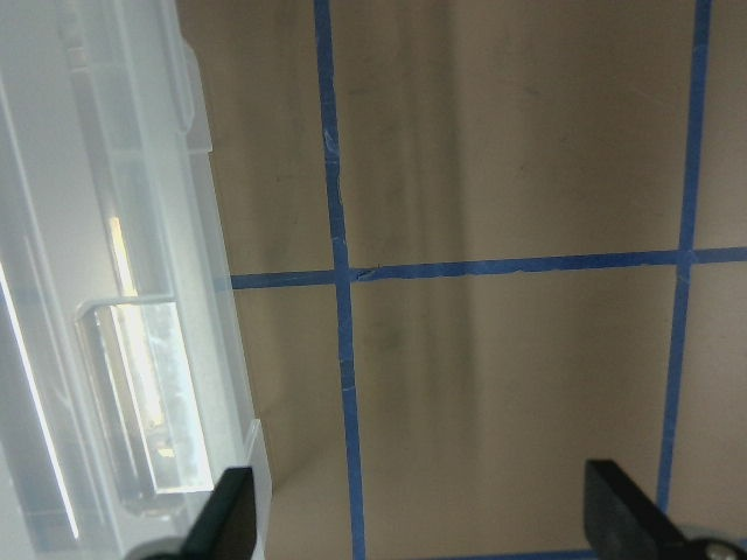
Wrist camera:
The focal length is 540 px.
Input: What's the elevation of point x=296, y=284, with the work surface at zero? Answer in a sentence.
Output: Point x=296, y=284 is 0.0 in above the work surface.
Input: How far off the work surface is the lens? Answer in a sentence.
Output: The lens's height over the work surface is 14.2 in.
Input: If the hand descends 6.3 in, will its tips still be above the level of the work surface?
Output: yes
